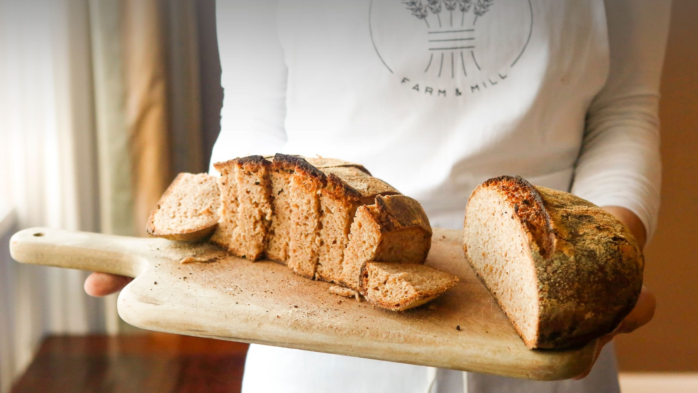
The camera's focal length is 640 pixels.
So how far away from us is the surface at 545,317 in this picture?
45.4 cm from the camera.
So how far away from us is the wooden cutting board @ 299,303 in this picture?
52.9 cm from the camera.
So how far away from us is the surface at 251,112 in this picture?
77.2 cm from the camera.
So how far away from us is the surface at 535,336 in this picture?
46.2 cm from the camera.
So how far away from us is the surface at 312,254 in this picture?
58.2 cm from the camera.
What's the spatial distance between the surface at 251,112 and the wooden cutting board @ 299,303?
I'd say 31.8 cm.
